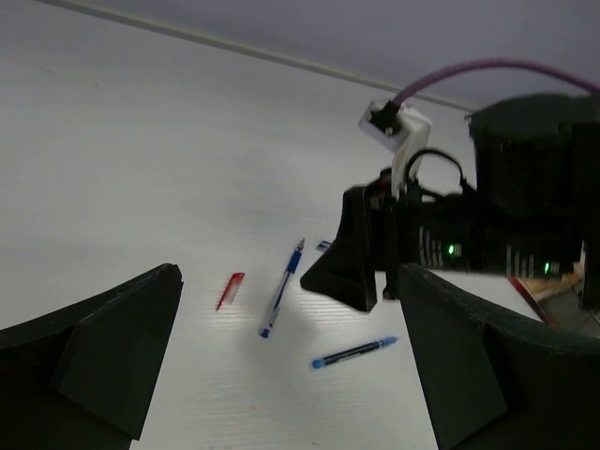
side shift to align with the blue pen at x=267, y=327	3 cm left
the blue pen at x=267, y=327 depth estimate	40 cm
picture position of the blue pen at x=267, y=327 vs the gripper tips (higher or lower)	lower
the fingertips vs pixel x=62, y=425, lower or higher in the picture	higher
